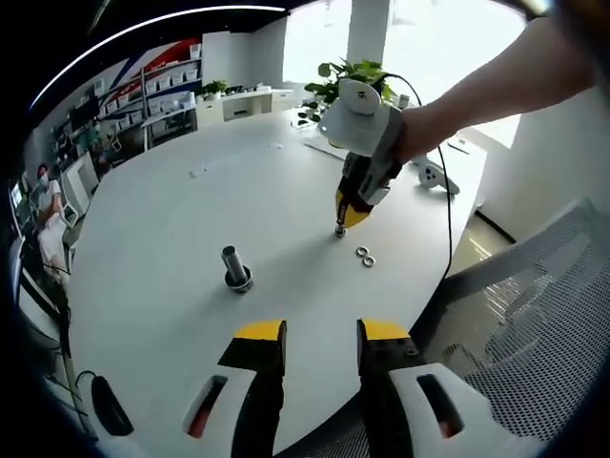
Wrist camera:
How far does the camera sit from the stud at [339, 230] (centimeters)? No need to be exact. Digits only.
33
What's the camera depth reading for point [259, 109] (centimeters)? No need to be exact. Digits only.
309
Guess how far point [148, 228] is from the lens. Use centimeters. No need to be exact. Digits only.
31
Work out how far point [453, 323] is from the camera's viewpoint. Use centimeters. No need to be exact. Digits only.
24
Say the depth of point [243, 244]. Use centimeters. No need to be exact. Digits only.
31
